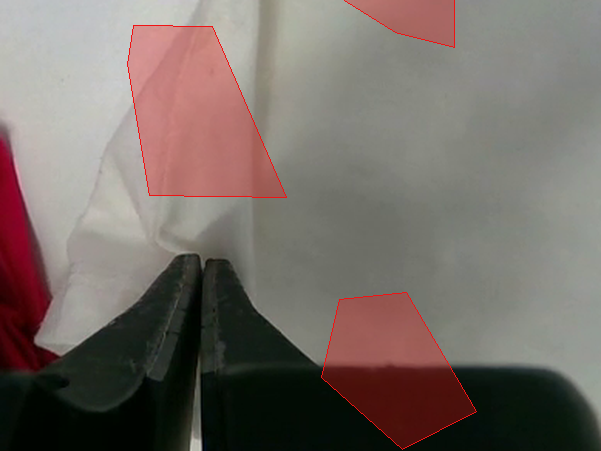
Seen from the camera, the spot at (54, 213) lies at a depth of 167mm.
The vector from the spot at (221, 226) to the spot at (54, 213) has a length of 53mm.
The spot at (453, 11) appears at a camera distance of 122mm.
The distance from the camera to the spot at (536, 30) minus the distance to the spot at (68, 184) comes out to -42mm.
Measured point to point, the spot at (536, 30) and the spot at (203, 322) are 84mm apart.
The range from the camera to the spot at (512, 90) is 125mm.
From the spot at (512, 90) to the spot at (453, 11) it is 20mm.
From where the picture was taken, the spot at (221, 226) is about 153mm away.
